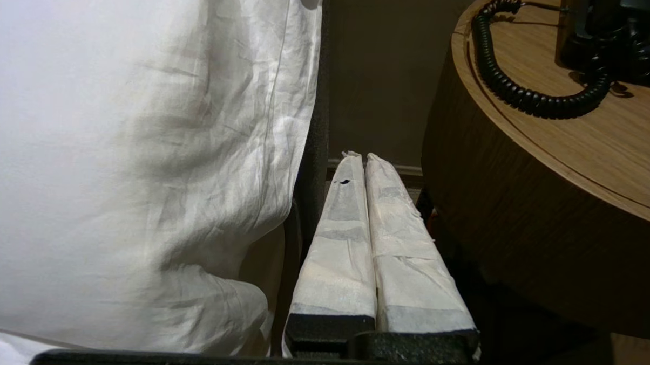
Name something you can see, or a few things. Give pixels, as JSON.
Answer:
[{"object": "coiled cord", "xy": [524, 94]}]

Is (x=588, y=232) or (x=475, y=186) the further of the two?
(x=475, y=186)

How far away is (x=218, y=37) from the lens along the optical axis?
250mm

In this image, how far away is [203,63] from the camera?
0.229m

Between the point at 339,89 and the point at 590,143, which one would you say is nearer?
the point at 590,143

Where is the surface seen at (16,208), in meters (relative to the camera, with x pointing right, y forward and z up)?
(-0.148, 0.171, -0.012)

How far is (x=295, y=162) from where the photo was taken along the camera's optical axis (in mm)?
306

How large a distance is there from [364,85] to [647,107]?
0.490 meters

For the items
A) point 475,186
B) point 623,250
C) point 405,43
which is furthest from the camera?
point 405,43

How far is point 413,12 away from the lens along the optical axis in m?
0.595

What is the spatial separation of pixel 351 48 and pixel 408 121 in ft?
0.747

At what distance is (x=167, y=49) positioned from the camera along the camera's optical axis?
21.4 centimetres

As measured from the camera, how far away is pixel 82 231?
174 mm

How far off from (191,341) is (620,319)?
14.01 inches

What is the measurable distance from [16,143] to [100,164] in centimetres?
4.1

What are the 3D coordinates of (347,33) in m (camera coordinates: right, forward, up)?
(0.043, 0.635, 0.270)

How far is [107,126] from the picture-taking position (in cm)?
18.8

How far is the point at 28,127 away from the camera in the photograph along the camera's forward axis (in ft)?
0.593
